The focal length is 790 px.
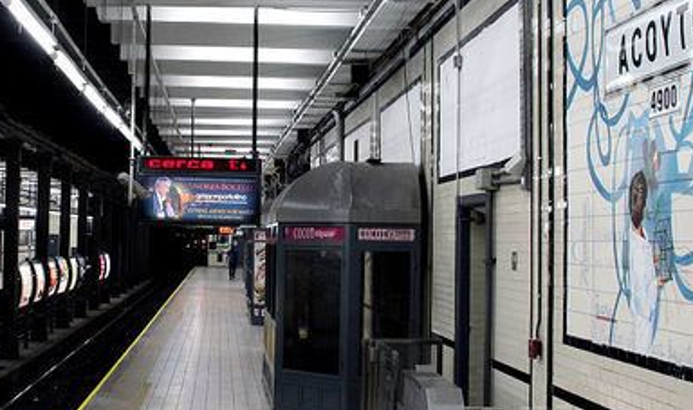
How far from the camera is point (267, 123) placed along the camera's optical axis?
62.6 feet

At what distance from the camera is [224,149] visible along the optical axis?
85.8 feet

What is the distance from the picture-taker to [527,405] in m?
5.64

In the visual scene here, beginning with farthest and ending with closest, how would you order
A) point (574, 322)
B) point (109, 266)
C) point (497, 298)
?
point (109, 266), point (497, 298), point (574, 322)

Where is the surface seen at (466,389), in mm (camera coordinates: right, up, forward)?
(1015, -1602, 7045)

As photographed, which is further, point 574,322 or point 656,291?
point 574,322

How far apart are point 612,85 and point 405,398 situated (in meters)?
2.84

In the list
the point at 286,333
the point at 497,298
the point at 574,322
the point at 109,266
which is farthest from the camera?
the point at 109,266

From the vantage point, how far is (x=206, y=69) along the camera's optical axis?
1309 cm

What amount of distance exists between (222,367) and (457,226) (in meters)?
6.08

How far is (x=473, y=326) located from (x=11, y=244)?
286 inches

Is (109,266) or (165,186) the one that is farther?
(109,266)

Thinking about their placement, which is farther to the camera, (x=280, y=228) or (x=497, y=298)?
(x=280, y=228)

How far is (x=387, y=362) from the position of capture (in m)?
6.99

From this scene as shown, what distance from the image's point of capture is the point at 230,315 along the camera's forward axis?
2080 cm

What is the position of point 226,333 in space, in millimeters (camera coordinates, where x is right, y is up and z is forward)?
(-2581, -2751, 16646)

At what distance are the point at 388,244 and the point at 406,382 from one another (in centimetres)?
260

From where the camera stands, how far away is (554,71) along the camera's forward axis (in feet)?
17.6

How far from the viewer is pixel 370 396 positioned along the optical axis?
7538mm

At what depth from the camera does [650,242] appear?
4192 mm

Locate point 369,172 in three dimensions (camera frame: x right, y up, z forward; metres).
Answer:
(0.22, 0.35, 8.71)

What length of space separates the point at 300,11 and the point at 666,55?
262 inches

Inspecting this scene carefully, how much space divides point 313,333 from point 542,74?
4.32m
